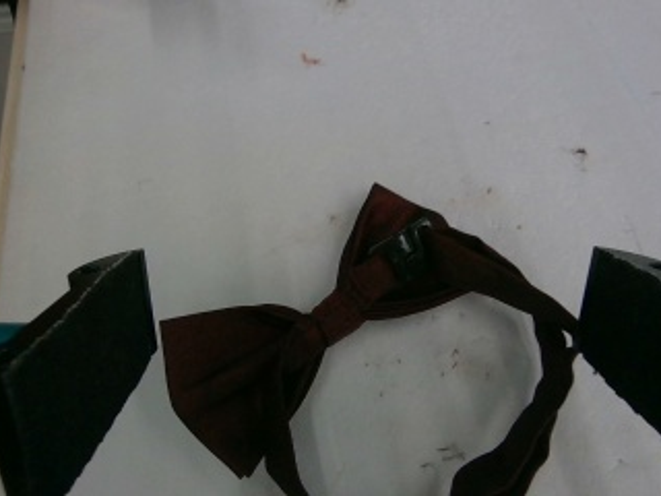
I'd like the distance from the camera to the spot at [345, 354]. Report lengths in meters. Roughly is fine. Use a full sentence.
The camera is separated from the spot at [345, 354] by 0.17 meters.

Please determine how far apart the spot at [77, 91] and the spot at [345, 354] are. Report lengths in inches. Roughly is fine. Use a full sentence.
The distance separating the spot at [77, 91] and the spot at [345, 354] is roughly 7 inches.

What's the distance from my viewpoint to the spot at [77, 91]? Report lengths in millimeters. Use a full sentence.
The camera sees the spot at [77, 91] at a depth of 216 millimeters.

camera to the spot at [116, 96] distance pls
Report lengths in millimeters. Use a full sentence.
The depth of the spot at [116, 96] is 216 millimeters.

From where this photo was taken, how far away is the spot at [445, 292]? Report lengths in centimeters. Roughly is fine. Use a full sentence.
The distance between the lens and the spot at [445, 292] is 17 centimeters.

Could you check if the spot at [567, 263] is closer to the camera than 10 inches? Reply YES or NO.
YES

